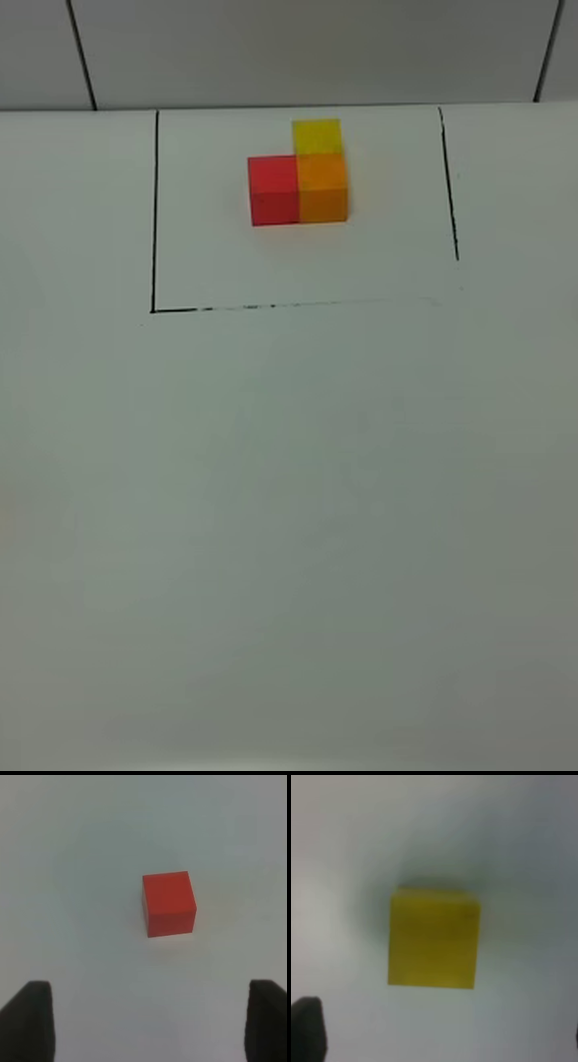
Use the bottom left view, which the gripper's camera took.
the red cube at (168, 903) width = 40 mm
